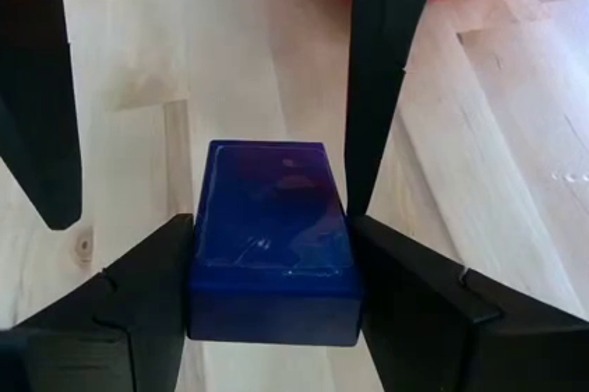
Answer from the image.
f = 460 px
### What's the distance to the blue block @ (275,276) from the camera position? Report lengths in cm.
8.6 cm

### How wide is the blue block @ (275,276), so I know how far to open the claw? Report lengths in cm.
3.1 cm

